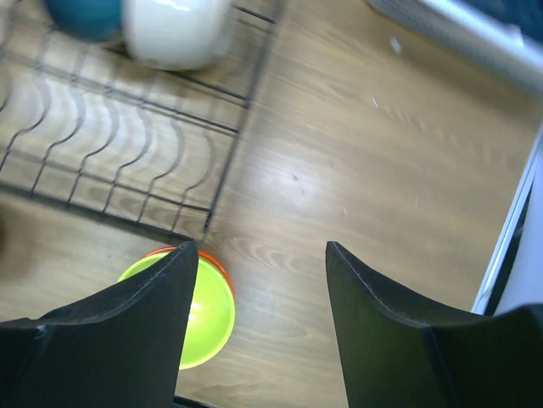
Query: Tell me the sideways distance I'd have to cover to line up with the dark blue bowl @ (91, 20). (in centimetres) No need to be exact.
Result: left: 14 centimetres
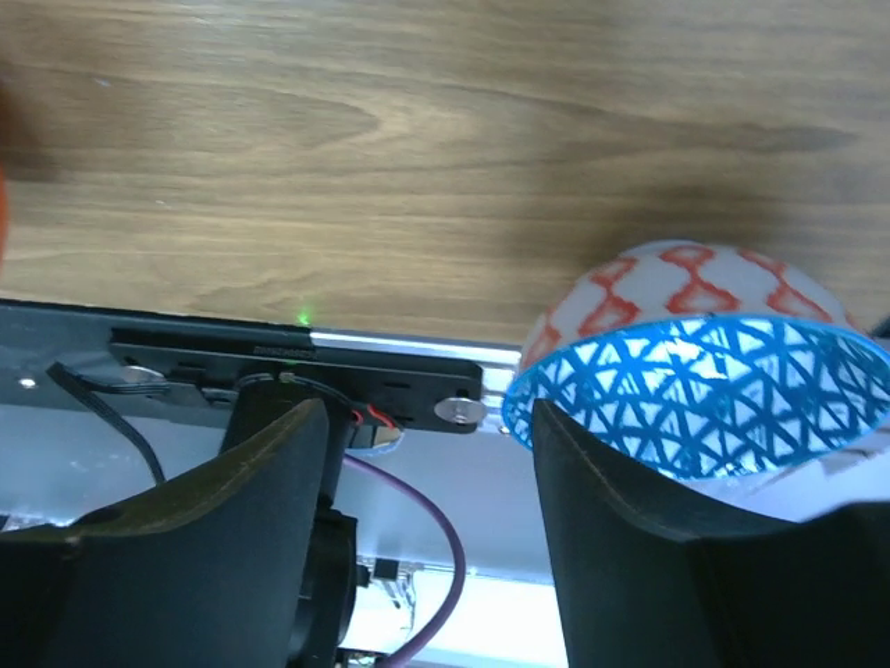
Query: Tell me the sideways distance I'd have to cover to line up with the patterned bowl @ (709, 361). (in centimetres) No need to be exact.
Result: right: 11 centimetres
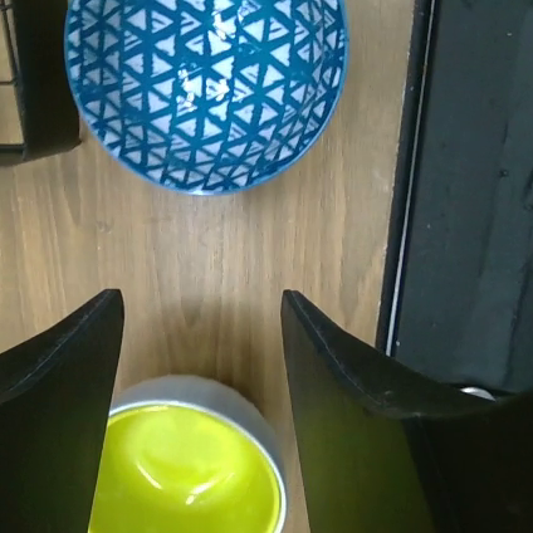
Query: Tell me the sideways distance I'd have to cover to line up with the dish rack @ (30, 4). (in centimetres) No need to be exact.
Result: left: 7 centimetres
